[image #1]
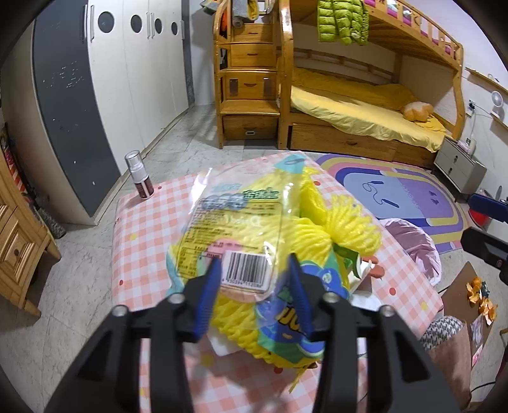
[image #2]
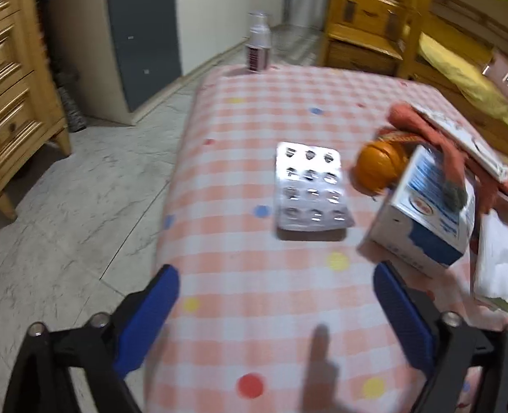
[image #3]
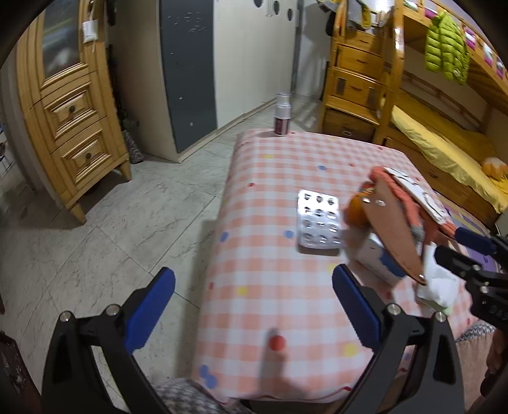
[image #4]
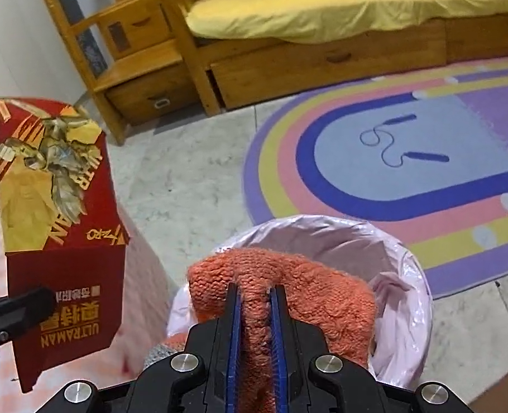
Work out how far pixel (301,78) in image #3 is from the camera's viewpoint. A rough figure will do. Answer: The distance from the camera to pixel (301,78) in image #3 is 85 in.
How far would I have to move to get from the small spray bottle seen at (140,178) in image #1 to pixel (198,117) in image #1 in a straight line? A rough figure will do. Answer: The direct distance between the small spray bottle seen at (140,178) in image #1 and pixel (198,117) in image #1 works out to 76 in.
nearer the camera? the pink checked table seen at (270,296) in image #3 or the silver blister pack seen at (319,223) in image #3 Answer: Of the silver blister pack seen at (319,223) in image #3 and the pink checked table seen at (270,296) in image #3, the one nearer the lens is the pink checked table.
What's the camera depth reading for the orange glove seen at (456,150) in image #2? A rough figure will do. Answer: The estimated depth of the orange glove seen at (456,150) in image #2 from the camera is 7 in.
